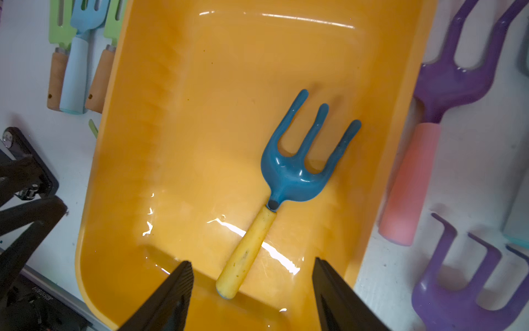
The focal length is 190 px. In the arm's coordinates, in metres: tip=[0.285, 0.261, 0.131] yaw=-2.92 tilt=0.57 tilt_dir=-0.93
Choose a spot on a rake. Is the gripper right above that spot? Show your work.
Rake: pixel (301, 171)
Going straight down, the gripper lands at: (284, 220)
Gap right in the image ≈ 0.019 m
Gap up in the image ≈ 0.050 m
Image right, in the arm's axes = (cos(yaw), sin(yaw)) = (cos(-2.92), sin(-2.92)) = (-0.976, -0.220)
Image up, in the arm's axes = (-sin(yaw), cos(yaw)) = (0.220, -0.976)
Move = gap right × image right + gap up × image up = 0.019 × (-0.976, -0.220) + 0.050 × (0.220, -0.976) = (-0.008, -0.053) m
Goal = tip + move = (0.285, 0.261) + (-0.008, -0.053) = (0.277, 0.208) m
Distance to move = √((-0.008)² + (-0.053)²) = 0.054 m
Lined up (within 0.02 m)? 0.054 ≥ 0.02, so no
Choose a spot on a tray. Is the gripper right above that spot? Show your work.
Tray: pixel (171, 115)
Going straight down, the gripper lands at: (284, 220)
Gap right in the image ≈ -0.147 m
Gap up in the image ≈ 0.119 m
Image right, in the arm's axes = (cos(yaw), sin(yaw)) = (cos(-2.92), sin(-2.92)) = (-0.976, -0.220)
Image up, in the arm's axes = (-sin(yaw), cos(yaw)) = (0.220, -0.976)
Move = gap right × image right + gap up × image up = -0.147 × (-0.976, -0.220) + 0.119 × (0.220, -0.976) = (0.170, -0.084) m
Goal = tip + move = (0.285, 0.261) + (0.170, -0.084) = (0.455, 0.177) m
Distance to move = √(0.170² + (-0.084)²) = 0.190 m
Lined up (within 0.02 m)? 0.190 ≥ 0.02, so no
